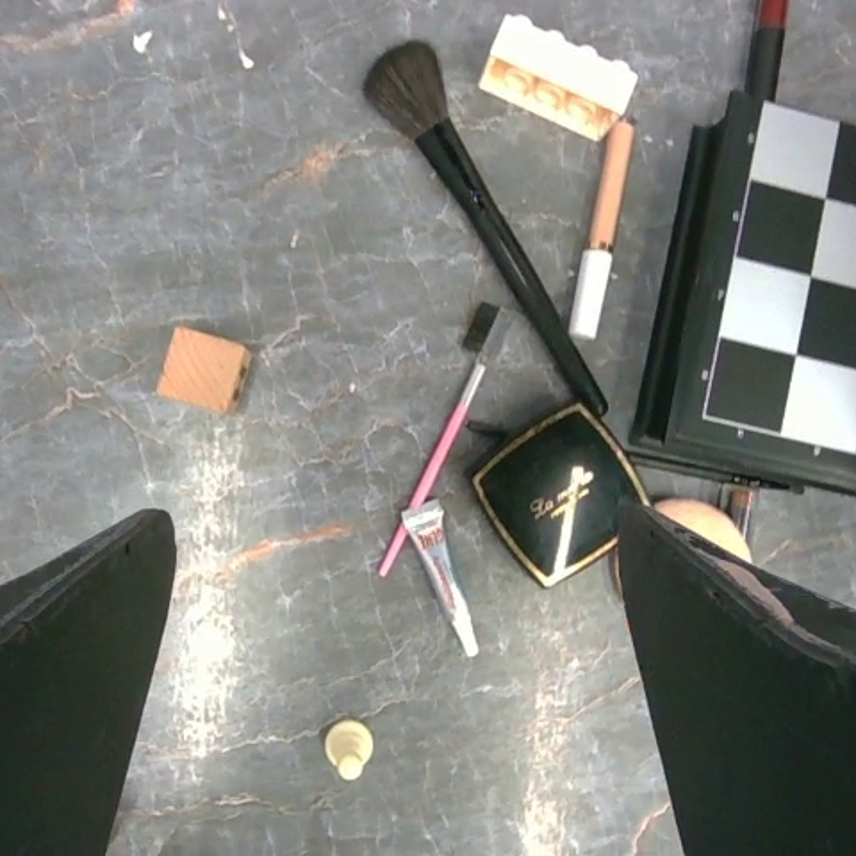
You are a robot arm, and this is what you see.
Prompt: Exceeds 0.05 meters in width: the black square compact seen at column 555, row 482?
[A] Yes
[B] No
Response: A

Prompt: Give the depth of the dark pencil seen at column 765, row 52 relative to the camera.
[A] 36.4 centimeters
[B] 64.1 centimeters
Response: A

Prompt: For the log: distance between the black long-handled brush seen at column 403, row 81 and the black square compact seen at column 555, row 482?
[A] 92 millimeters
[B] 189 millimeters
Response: B

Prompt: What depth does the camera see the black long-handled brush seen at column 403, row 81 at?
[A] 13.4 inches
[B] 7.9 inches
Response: A

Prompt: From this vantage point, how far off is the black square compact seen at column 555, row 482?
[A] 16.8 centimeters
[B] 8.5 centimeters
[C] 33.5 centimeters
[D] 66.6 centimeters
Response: C

